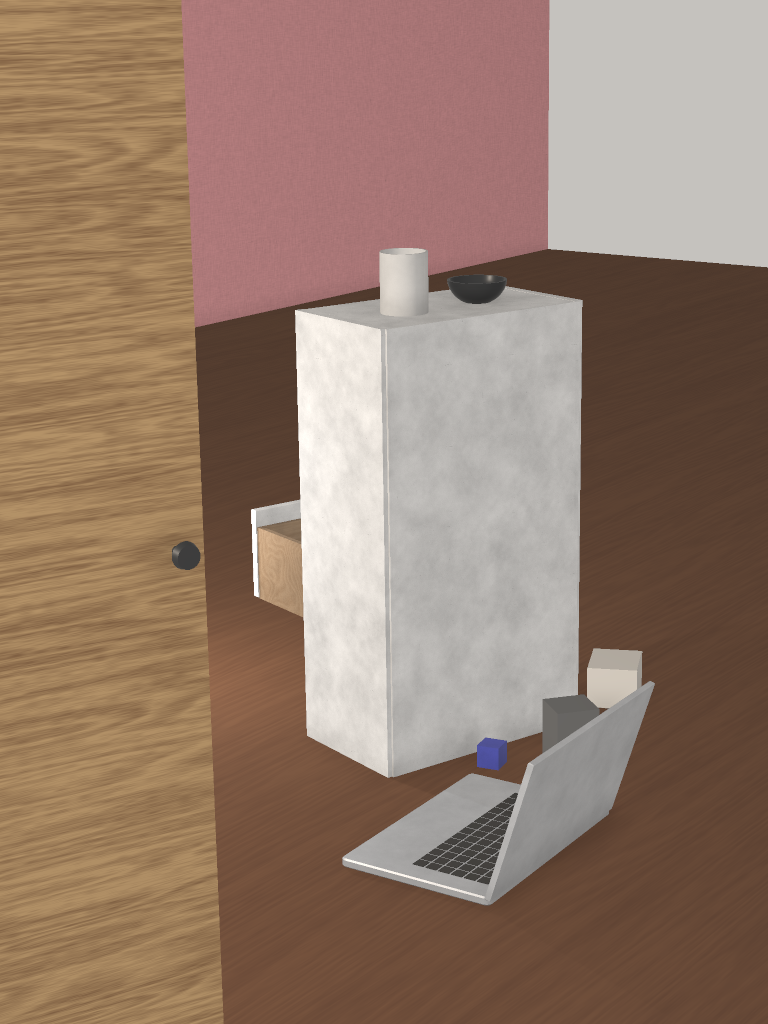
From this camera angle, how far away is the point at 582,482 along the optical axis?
4420mm

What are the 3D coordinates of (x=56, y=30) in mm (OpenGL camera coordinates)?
(-284, 418, -1724)

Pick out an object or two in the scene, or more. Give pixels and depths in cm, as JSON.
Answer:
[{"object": "mug", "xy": [403, 282], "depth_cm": 274.5}, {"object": "bowl", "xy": [477, 287], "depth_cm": 282.0}]

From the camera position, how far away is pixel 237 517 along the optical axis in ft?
13.727

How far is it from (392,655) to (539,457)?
1.190 ft

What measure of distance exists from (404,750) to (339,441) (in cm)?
45.1

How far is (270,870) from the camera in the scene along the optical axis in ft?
8.361

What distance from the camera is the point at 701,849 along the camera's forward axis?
2.588 meters

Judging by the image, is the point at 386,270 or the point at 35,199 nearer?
the point at 35,199

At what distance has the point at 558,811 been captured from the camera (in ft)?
8.230

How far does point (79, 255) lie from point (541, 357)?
3.830ft

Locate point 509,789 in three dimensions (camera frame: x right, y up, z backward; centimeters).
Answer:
(17.4, -38.5, -275.6)

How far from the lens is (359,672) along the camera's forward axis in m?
2.846

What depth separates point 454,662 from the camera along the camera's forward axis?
2.858m

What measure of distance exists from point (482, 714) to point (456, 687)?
0.072m

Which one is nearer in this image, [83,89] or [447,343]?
[83,89]

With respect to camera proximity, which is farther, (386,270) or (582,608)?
(582,608)

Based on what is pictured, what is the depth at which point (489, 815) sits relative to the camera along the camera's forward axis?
267.1cm
